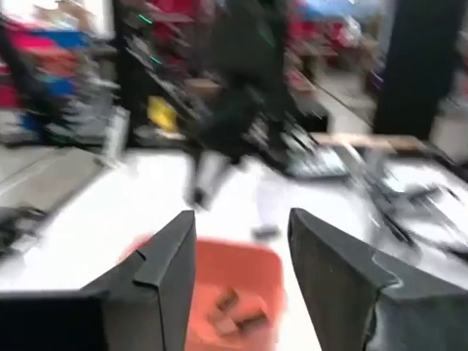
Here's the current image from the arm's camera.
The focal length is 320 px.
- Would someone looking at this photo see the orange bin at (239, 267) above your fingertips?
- No.
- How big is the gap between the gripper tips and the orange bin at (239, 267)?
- Something like 0.230m.
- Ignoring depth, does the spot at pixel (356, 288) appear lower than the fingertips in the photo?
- Yes.
